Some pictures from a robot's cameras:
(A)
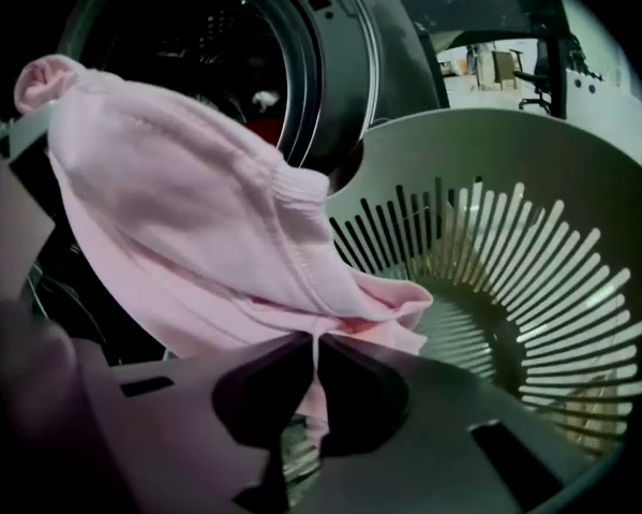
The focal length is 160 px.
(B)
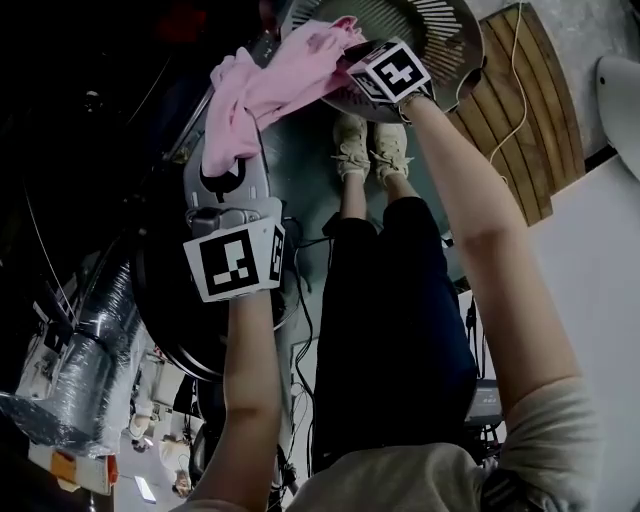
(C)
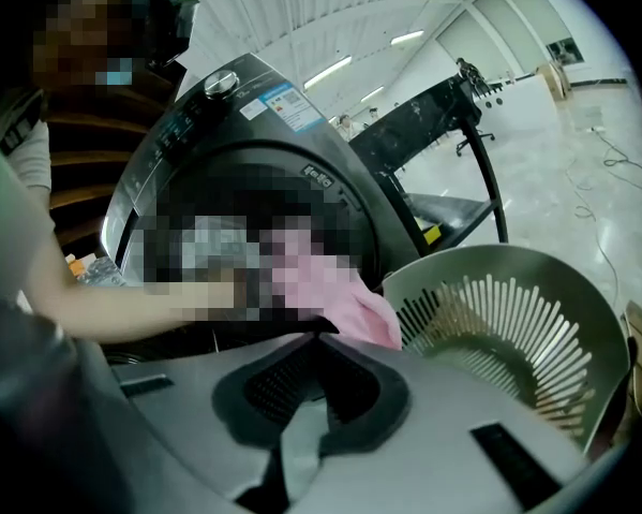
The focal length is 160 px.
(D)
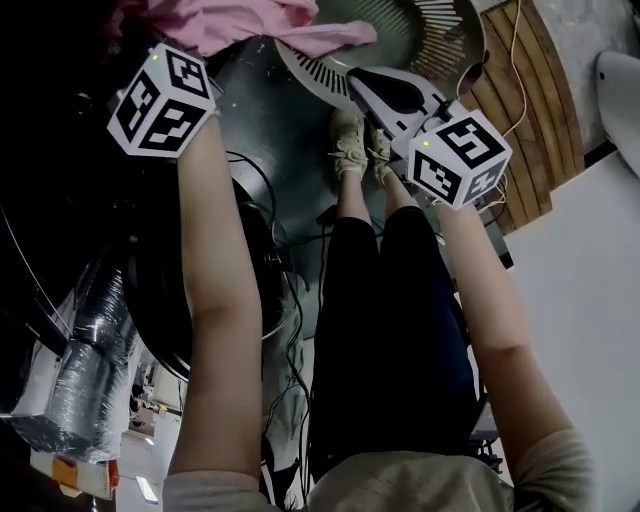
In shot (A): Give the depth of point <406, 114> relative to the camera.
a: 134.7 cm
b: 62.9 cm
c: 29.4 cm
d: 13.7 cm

d: 13.7 cm

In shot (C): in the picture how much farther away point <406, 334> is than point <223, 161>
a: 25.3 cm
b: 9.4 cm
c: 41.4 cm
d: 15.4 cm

b: 9.4 cm

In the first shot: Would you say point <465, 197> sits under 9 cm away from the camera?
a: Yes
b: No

b: No

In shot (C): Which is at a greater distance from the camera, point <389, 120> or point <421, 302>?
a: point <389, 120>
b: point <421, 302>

a: point <389, 120>

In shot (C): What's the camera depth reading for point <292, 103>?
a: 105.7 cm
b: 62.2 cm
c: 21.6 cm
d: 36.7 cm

c: 21.6 cm

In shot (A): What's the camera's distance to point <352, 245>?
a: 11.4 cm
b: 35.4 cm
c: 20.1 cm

c: 20.1 cm

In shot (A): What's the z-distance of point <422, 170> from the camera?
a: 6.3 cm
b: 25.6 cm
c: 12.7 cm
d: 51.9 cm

c: 12.7 cm

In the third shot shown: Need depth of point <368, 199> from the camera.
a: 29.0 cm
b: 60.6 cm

a: 29.0 cm

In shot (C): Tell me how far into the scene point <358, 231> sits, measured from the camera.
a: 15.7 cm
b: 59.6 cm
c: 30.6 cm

c: 30.6 cm

